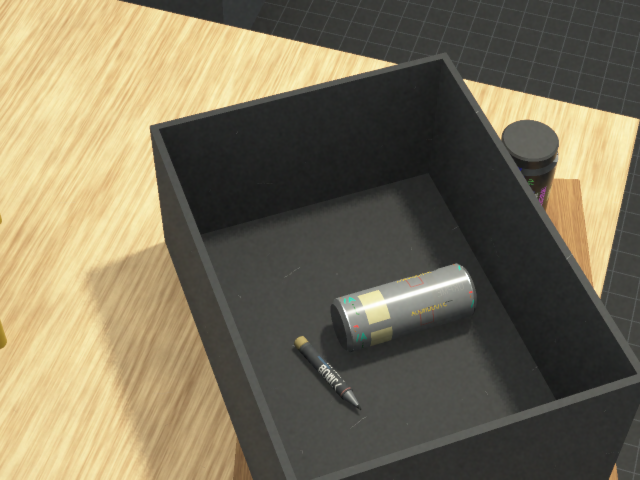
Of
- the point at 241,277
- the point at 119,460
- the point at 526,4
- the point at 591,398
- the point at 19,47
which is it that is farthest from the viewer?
the point at 526,4

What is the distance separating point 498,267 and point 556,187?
0.165 meters

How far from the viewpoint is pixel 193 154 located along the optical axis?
3.912 feet

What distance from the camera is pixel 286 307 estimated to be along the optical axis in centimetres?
123.0

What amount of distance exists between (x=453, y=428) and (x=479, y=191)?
9.18 inches

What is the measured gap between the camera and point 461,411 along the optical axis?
1159 mm

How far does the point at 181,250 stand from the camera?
117.0 cm

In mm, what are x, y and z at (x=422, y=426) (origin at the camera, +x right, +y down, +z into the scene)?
(94, 172, 1148)

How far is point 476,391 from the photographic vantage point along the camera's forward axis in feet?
3.847

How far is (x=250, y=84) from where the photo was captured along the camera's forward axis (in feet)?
4.698

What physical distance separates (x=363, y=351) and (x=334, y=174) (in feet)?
0.654

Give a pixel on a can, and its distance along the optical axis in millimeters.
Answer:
[403, 307], 1172 millimeters

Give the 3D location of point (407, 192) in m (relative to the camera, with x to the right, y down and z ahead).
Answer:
(0.093, -0.051, 1.327)

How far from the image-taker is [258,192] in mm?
1269

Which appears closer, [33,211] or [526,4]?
[33,211]

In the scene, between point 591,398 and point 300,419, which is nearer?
point 591,398

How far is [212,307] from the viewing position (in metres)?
1.068

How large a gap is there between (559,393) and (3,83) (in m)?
0.721
